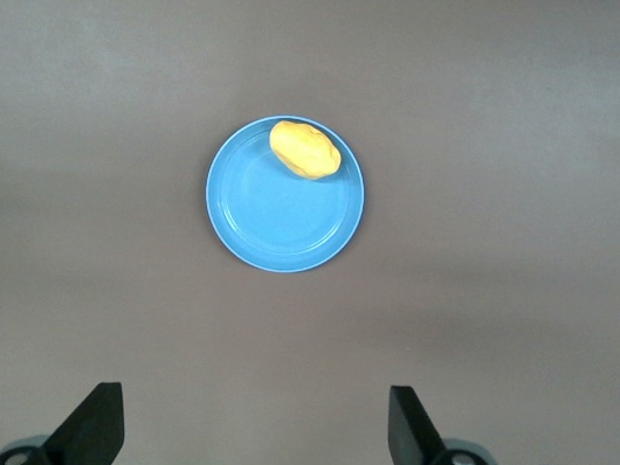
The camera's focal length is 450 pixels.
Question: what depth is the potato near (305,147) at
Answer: 0.535 metres

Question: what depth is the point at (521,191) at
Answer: 0.599 metres

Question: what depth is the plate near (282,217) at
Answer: 0.596 metres

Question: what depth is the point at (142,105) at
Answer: 0.563 metres

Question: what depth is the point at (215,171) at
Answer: 0.568 metres

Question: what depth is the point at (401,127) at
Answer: 0.579 metres

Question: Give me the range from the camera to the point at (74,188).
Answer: 0.582 metres

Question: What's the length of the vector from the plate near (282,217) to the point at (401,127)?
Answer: 0.191 metres

